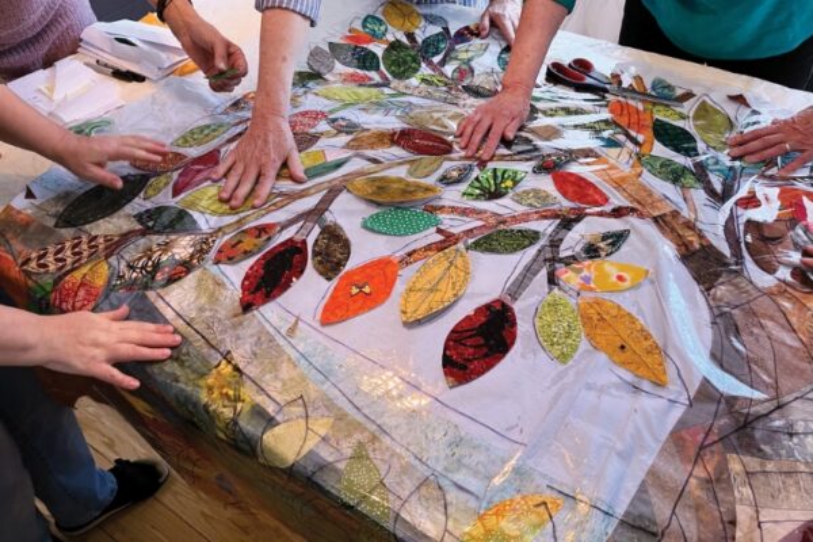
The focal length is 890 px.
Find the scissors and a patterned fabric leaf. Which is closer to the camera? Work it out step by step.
Scissors: at (596, 81), depth ~ 145.1 cm
Patterned fabric leaf: at (73, 252), depth ~ 117.7 cm
Depths: 117.7 < 145.1
Closer to the camera: patterned fabric leaf
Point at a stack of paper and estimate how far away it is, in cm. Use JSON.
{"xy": [68, 91], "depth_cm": 144.4}
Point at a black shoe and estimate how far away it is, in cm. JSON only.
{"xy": [128, 489], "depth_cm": 143.2}
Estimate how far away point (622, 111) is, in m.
1.368
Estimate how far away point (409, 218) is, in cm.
114.5
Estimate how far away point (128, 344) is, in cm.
106.0
